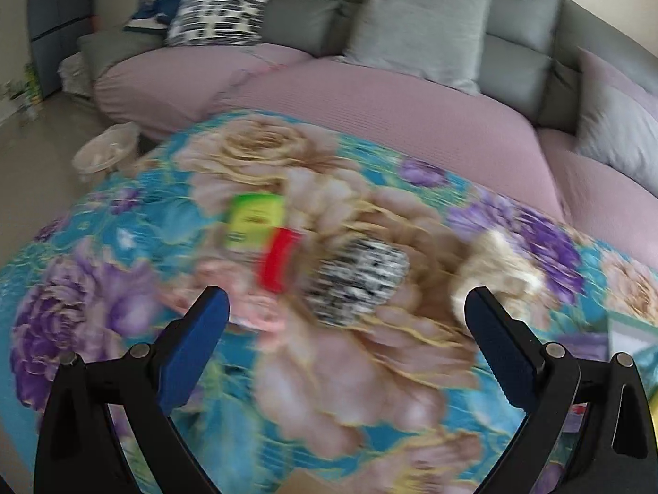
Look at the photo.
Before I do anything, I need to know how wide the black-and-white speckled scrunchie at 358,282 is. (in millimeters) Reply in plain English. The estimated width of the black-and-white speckled scrunchie at 358,282 is 54 mm.
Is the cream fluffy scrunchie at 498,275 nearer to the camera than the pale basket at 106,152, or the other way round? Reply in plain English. Comparing the pale basket at 106,152 and the cream fluffy scrunchie at 498,275, the smaller distance from the camera belongs to the cream fluffy scrunchie.
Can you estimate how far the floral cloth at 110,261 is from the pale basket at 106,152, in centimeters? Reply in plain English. In the real scene, the pale basket at 106,152 and the floral cloth at 110,261 are separated by 73.3 cm, point to point.
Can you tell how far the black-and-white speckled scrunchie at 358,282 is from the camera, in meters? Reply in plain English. From the lens, the black-and-white speckled scrunchie at 358,282 is about 0.208 m away.
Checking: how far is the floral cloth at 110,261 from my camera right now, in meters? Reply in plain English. The floral cloth at 110,261 has a depth from the camera of 0.214 m.
